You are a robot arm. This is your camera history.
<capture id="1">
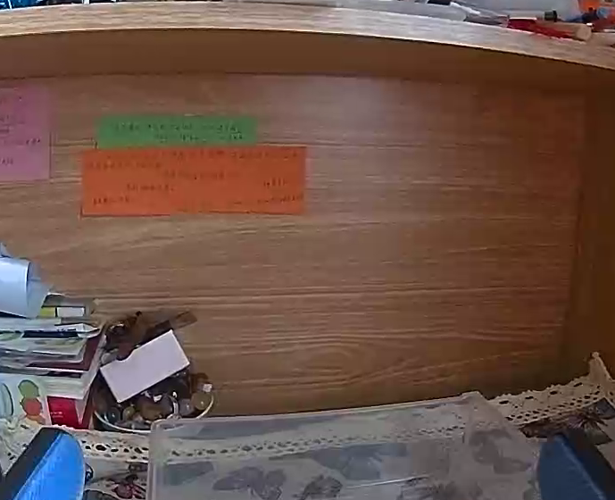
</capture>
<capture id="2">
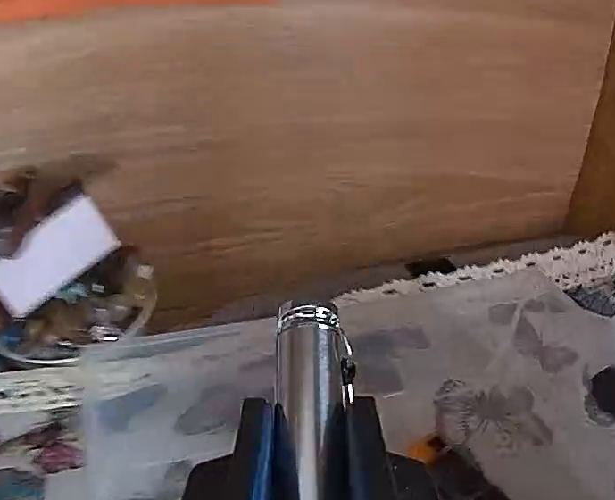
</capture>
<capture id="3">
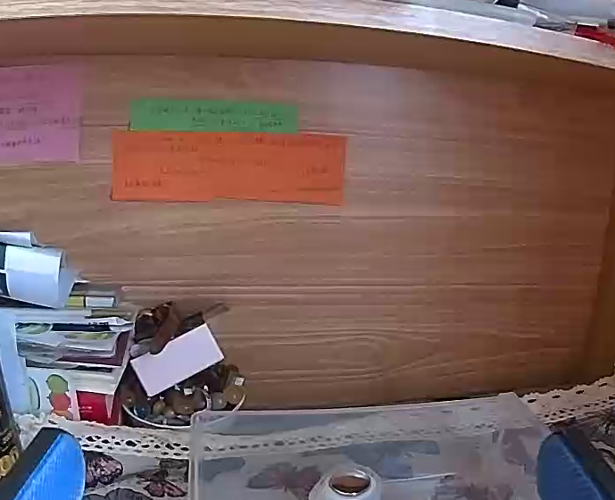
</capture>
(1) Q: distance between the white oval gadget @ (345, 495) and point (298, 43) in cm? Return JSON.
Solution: {"result_cm": 30.6}
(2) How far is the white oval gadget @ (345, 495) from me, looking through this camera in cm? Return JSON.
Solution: {"result_cm": 34.4}
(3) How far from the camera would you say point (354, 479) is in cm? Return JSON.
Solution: {"result_cm": 36.5}
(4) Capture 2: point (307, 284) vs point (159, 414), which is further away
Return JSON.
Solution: {"result": "point (307, 284)"}
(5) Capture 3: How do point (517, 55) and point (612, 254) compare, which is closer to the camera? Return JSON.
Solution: {"result": "point (517, 55)"}
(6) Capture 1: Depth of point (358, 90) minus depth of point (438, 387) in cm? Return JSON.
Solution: {"result_cm": -8.4}
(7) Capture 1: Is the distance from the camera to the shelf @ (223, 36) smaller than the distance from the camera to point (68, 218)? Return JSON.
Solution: {"result": true}
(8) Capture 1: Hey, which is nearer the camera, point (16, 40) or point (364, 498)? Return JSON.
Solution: {"result": "point (16, 40)"}
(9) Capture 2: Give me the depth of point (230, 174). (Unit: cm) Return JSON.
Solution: {"result_cm": 37.0}
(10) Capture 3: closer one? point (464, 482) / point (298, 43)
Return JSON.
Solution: {"result": "point (298, 43)"}
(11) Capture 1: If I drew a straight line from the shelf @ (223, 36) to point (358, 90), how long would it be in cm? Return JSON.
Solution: {"result_cm": 23.5}
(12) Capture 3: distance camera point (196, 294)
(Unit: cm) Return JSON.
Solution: {"result_cm": 50.0}
